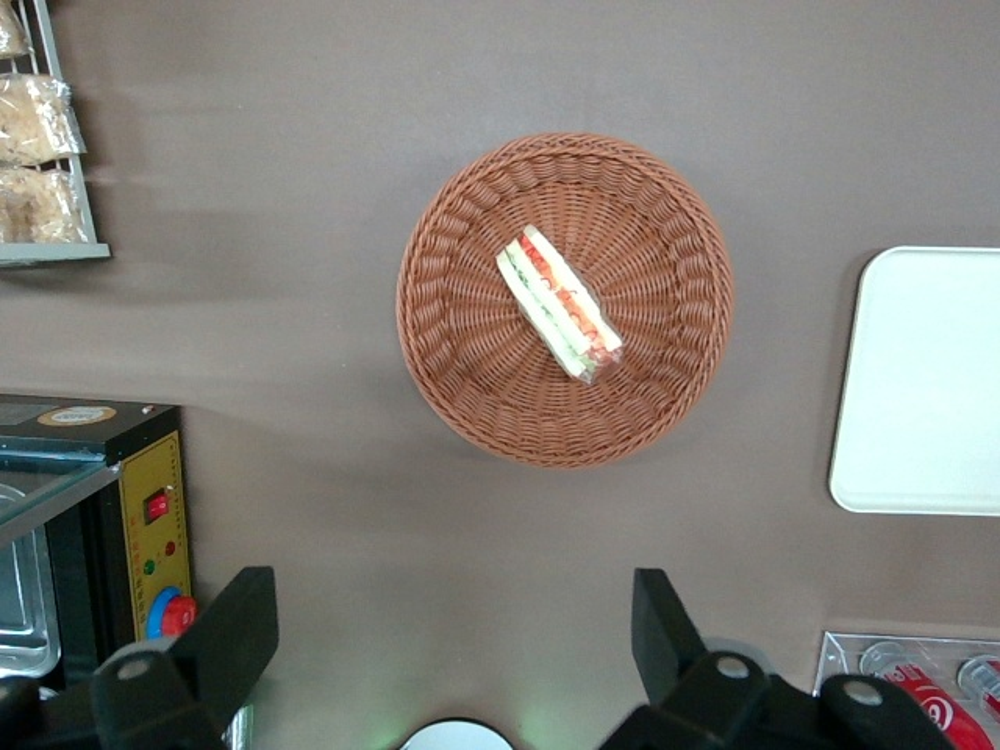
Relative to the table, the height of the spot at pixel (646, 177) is 5.1 cm.
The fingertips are 44.2 cm off the table.
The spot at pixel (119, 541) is 11.8 cm above the table.
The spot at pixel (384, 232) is 0.0 cm above the table.
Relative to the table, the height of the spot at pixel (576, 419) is 2.0 cm.
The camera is 58.8 cm above the table.
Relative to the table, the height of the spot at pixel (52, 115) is 3.5 cm.
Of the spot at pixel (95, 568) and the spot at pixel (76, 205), the spot at pixel (95, 568) is higher.
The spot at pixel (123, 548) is 11.5 cm above the table.
